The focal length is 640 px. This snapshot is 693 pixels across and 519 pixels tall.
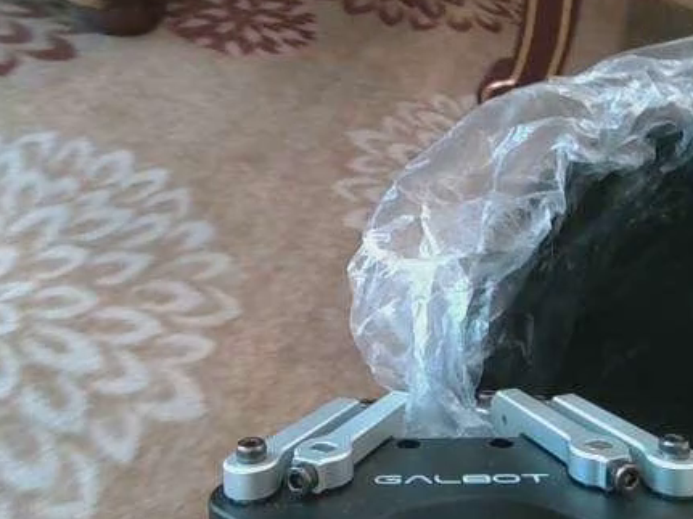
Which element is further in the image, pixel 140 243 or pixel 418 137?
pixel 418 137

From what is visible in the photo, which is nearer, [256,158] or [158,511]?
[158,511]

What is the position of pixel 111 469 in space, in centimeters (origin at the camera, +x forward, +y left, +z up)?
(48.6, 17.1, -15.4)

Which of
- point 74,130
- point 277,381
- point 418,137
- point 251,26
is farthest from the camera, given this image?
point 251,26

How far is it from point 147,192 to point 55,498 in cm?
31.8

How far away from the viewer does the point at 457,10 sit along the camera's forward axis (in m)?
1.06

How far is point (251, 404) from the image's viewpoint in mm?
533

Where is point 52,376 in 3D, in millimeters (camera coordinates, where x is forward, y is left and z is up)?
(530, 233, -93)

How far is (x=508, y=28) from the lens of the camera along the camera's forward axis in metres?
1.04

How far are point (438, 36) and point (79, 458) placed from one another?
785 mm

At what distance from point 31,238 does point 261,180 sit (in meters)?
0.23

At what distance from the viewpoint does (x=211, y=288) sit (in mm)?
606

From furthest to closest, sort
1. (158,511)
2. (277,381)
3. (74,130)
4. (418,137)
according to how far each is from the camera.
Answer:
(418,137) → (74,130) → (277,381) → (158,511)

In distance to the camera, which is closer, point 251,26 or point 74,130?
point 74,130

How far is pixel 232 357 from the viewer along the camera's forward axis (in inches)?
22.04

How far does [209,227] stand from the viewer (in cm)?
65.7

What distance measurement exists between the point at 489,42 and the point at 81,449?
824 millimetres

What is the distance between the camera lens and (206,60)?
2.814 feet

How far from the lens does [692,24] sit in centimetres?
116.9

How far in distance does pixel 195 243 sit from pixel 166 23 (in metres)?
0.42

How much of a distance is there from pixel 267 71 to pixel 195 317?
411 mm

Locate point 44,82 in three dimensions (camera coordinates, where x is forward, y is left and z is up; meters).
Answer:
(0.779, 0.358, 0.211)

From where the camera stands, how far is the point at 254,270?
0.63m
